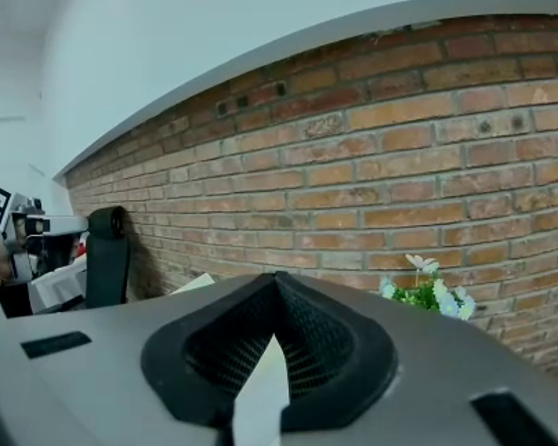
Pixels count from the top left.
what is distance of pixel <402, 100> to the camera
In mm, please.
355 millimetres
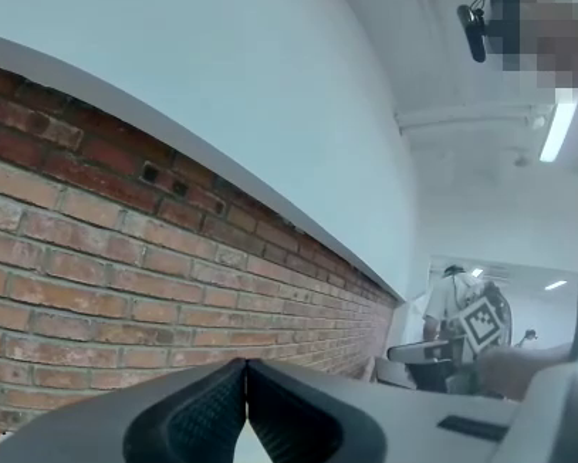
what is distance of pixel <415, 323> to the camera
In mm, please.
3092 millimetres
